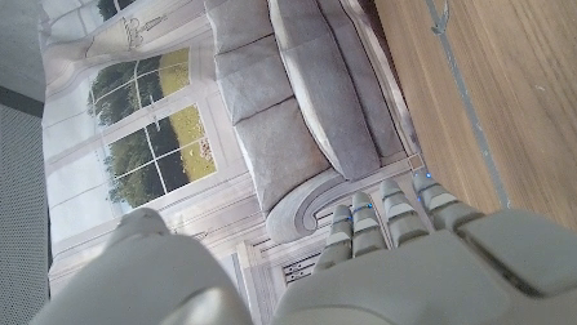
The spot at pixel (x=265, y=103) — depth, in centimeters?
63.6 centimeters
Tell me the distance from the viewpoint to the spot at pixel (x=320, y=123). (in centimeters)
59.9 centimeters
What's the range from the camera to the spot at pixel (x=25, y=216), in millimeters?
1239 millimeters
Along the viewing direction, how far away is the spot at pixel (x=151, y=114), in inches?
27.7 inches
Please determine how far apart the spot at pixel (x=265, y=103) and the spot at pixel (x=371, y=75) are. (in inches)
9.1 inches
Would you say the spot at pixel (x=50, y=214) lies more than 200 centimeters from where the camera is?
no
